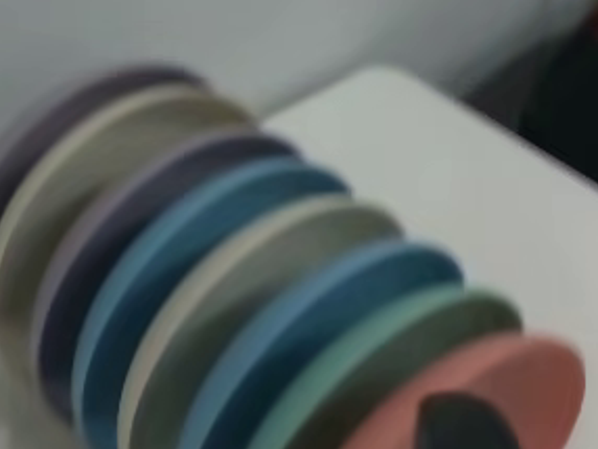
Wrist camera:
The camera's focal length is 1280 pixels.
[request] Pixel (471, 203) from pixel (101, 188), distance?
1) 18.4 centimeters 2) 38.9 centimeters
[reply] 2
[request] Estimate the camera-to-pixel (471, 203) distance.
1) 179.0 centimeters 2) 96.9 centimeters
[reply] 2
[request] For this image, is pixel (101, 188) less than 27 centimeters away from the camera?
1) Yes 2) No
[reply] 2
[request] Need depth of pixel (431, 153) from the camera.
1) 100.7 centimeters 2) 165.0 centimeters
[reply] 1
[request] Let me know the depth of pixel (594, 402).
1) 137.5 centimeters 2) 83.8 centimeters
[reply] 2
